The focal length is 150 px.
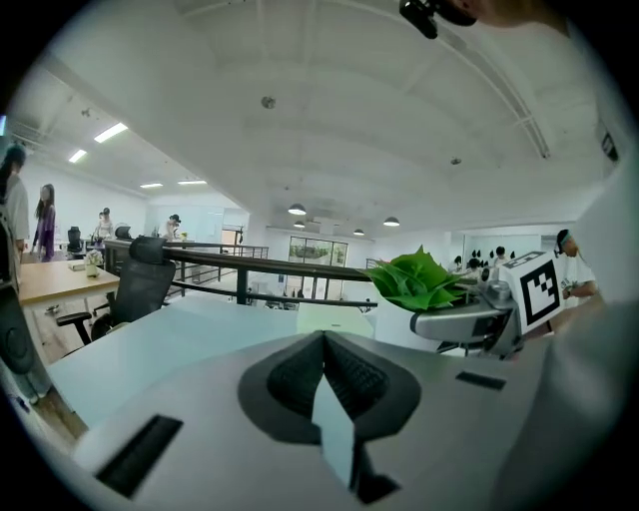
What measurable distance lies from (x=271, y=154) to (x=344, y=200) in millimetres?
3330

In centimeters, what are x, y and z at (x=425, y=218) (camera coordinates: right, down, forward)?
(350.5, -128.2, 431.7)

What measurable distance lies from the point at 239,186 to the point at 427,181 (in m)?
5.232

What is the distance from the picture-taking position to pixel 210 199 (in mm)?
4654

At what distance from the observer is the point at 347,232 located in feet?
24.512

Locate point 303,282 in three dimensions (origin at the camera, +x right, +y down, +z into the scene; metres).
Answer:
(-0.915, 1.431, 8.065)

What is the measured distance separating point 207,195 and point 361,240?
7249 millimetres

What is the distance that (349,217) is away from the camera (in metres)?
7.316

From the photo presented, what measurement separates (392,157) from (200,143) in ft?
13.057

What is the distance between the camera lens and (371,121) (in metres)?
2.211

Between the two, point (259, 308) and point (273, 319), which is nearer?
point (273, 319)

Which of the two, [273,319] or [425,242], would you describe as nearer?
[273,319]

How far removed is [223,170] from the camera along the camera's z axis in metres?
2.523

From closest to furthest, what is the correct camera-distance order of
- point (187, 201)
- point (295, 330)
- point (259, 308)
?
point (295, 330)
point (259, 308)
point (187, 201)

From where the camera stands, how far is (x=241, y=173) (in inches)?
128.34

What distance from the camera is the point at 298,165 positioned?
3.995 m

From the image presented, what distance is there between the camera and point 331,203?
6296 millimetres

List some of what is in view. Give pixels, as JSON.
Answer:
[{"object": "plant", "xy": [414, 280]}]
